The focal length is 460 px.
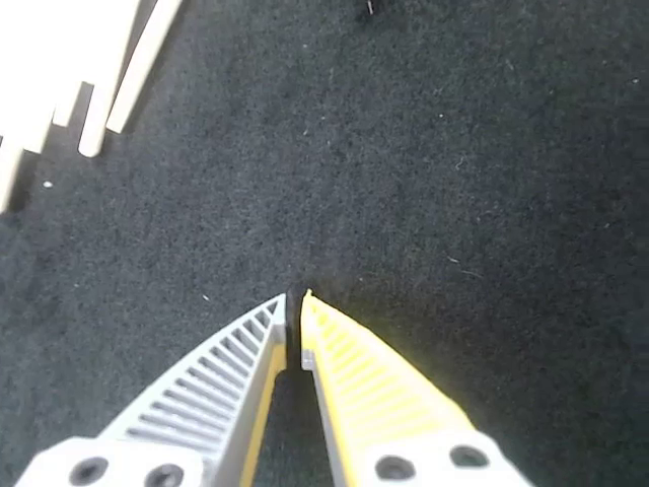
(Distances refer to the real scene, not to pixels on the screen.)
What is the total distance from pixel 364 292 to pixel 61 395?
0.09 metres

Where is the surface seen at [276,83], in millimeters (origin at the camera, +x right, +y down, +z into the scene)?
(-11, -47, 140)

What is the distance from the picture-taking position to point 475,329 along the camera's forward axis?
0.13m

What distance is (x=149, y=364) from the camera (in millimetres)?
136

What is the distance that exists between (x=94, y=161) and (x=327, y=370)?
97 millimetres

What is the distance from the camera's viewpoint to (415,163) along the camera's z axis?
0.444 ft

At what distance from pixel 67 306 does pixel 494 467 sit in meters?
0.12

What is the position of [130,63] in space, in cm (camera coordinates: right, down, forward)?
(-5.6, -5.4, 14.2)

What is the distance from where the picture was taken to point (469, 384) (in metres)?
0.13

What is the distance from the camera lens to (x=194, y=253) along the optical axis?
0.451 feet

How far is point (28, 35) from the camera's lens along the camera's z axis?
14.5cm

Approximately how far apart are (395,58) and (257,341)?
9.2 cm

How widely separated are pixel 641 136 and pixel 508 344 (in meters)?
0.07

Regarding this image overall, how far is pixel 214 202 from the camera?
0.454 ft

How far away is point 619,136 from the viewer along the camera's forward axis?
13.3 centimetres

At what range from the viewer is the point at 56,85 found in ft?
0.47

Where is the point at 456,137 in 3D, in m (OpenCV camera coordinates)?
(0.042, -0.029, 0.135)

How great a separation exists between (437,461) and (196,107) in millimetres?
116
